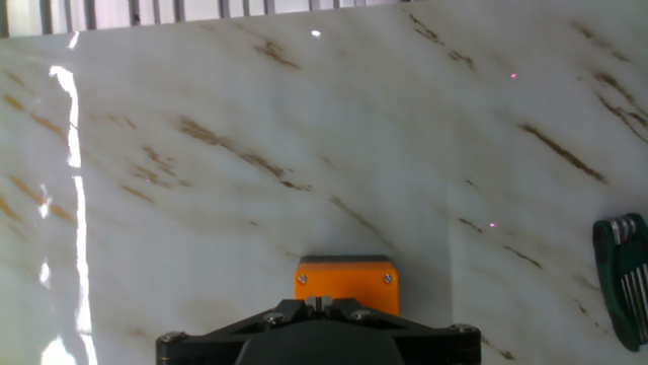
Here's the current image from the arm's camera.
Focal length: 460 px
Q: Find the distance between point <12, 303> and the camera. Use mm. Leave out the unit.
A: 403
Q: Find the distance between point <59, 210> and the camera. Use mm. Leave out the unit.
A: 401
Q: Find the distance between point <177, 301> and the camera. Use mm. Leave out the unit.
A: 401
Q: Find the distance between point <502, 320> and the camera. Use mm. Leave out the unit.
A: 396
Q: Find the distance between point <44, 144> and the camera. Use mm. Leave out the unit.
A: 401
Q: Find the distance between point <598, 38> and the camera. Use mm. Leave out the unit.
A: 392
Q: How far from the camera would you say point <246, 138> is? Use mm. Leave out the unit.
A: 398
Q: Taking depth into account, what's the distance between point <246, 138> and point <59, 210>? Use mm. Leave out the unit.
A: 175
